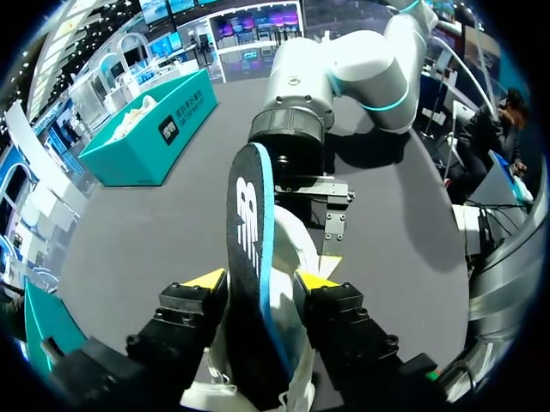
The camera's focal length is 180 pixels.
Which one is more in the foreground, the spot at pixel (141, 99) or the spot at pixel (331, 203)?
The spot at pixel (331, 203) is closer to the camera.

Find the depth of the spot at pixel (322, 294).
I'd estimate 3.1 inches.

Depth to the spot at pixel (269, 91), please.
The spot at pixel (269, 91) sits about 7.9 inches away.

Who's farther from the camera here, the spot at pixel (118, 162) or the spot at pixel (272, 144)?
the spot at pixel (118, 162)

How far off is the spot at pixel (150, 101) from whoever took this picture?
It's 16.9 inches away.

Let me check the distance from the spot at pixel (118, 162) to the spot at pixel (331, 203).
Just about 16.2 inches.

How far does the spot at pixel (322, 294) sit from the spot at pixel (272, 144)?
Best guess: 4.4 inches.

